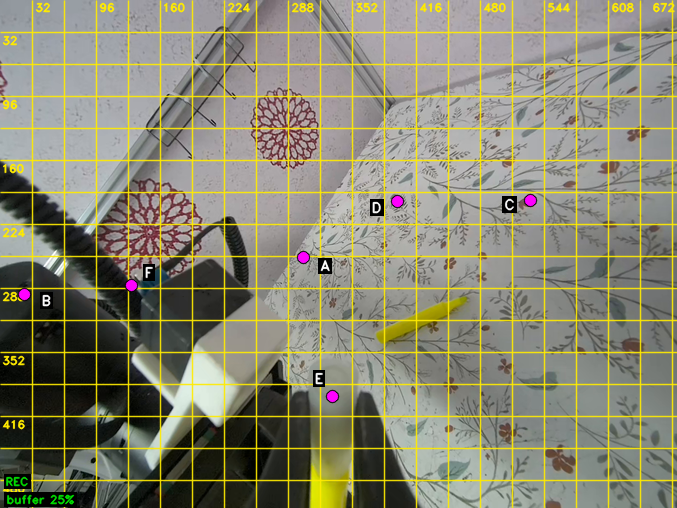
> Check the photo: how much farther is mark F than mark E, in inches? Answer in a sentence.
Along the optical axis, mark F is offset behind mark E by 0.8 inches.
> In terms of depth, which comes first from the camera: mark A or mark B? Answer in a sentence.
Looking at mark A and mark B, what sits nearer the lens is mark B.
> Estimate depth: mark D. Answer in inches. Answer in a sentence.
From the viewpoint of this photo, mark D is 20.0 inches away.
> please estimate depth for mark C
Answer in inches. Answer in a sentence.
The z-distance from the camera to mark C is 13.0 inches.
